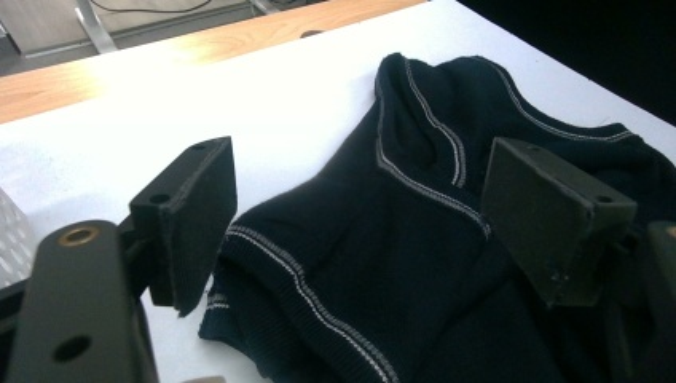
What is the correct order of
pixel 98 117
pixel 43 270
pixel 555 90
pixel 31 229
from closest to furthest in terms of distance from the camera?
pixel 43 270, pixel 31 229, pixel 98 117, pixel 555 90

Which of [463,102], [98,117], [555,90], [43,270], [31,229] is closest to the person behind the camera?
[43,270]

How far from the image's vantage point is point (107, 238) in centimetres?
6.9

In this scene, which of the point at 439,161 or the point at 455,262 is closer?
the point at 455,262

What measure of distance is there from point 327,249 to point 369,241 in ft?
0.116

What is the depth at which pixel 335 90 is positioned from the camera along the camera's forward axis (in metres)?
0.367

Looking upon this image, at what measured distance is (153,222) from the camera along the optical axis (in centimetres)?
7.3

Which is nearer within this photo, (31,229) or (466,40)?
(31,229)

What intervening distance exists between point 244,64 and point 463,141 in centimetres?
24.2

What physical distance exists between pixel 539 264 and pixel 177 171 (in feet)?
0.309

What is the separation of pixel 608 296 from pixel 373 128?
0.263 metres

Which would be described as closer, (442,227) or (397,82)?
(442,227)

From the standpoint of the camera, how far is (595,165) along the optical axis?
1.036ft

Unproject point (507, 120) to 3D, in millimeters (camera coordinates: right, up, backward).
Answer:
(175, 71, -350)

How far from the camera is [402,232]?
0.844 ft

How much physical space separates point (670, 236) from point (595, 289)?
0.78 inches

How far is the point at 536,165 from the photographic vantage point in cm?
8.9

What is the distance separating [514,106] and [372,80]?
0.155 metres

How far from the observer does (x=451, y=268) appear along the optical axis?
0.780 feet

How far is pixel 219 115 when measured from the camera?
12.60 inches

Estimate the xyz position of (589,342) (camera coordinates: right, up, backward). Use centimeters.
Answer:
(16.2, -9.7, -21.9)

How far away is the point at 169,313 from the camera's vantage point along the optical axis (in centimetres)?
20.8

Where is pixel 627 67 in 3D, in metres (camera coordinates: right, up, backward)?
(0.462, 0.195, -0.543)
